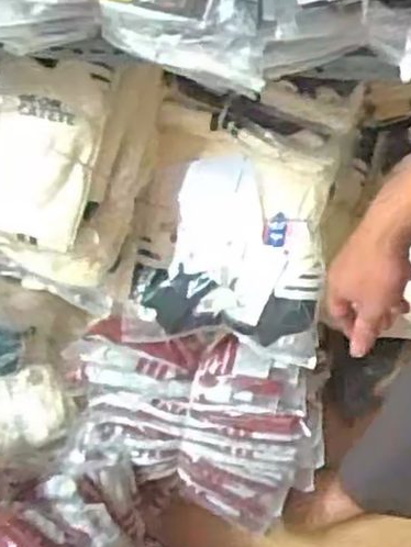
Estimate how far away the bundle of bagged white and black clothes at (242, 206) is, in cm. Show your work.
Endpoints: (234, 97), (183, 336)
Actual size ≈ 33.7 cm
Size in pixels = √((234 - 183)² + (336 - 97)²) = 244 px
Focal length ≈ 770 px
Depth = focal length · actual size / size in pixels = 770 · 33.7 / 244 = 106.3 cm
